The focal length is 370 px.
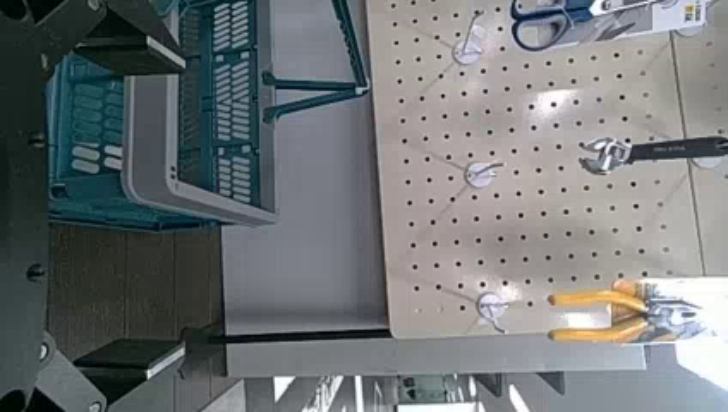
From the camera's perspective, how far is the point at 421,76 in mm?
524

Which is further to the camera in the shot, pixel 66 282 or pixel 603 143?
pixel 603 143

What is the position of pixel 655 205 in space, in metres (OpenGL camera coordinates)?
(0.371, 0.004, -0.472)

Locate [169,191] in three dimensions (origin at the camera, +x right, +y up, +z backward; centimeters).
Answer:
(-11.9, 1.0, -22.4)

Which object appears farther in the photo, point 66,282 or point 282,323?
point 282,323

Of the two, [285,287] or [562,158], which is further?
[285,287]

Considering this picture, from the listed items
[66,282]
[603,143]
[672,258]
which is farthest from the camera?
[672,258]

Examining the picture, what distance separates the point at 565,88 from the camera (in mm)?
497

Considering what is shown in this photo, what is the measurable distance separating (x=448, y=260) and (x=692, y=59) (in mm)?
411

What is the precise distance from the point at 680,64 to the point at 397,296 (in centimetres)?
48.1

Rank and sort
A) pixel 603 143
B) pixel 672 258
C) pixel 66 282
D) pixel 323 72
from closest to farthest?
pixel 66 282, pixel 603 143, pixel 672 258, pixel 323 72

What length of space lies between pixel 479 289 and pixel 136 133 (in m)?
0.421

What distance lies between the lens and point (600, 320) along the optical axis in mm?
469

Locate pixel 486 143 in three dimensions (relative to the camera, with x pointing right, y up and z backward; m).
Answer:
(0.164, 0.089, -0.504)

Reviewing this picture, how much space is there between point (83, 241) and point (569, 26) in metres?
0.551

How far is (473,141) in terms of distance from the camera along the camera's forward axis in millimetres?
506

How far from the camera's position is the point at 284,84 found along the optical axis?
435 millimetres

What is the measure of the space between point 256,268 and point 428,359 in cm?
28.8

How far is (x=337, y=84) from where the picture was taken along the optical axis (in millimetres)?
425

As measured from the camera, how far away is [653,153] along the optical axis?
39.5 cm

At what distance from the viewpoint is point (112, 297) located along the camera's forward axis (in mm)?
366

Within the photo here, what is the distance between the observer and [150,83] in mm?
225

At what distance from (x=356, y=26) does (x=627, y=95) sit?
0.395m
